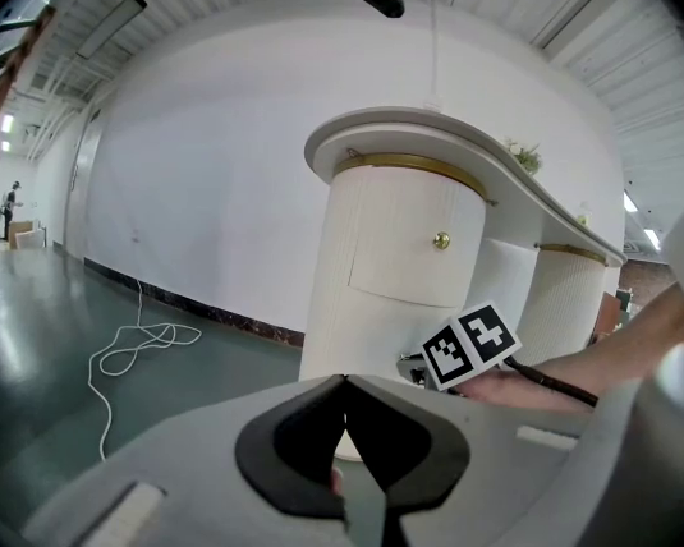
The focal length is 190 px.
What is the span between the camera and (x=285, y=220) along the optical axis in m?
0.859

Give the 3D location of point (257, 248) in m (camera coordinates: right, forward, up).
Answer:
(-0.406, 0.887, 0.123)

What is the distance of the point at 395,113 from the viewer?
21.6 centimetres

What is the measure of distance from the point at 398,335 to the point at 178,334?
3.293 feet

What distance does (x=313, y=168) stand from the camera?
1.476 feet

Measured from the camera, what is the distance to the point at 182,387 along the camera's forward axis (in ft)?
1.574

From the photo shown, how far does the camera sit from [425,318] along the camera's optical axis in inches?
12.61

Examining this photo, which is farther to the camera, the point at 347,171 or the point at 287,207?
the point at 287,207

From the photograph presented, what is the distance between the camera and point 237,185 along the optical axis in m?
0.860

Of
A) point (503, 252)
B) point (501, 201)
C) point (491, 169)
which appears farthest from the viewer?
point (503, 252)

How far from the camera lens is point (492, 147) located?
0.705ft

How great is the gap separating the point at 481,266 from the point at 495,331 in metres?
0.813

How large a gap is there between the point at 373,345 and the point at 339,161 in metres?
0.378

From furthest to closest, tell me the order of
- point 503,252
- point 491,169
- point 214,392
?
point 503,252
point 214,392
point 491,169

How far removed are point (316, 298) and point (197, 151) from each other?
1.165 metres

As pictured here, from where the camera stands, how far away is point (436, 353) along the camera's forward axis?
0.641 feet

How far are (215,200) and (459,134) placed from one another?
1075 mm

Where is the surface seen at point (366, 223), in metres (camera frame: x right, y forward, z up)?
(0.042, 0.328, 0.088)

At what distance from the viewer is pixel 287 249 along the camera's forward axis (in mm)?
874

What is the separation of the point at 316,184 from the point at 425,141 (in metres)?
0.665

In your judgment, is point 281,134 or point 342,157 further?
point 281,134

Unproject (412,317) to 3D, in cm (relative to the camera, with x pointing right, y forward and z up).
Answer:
(12.3, 31.9, -7.6)

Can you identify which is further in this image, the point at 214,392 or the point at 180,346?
the point at 180,346
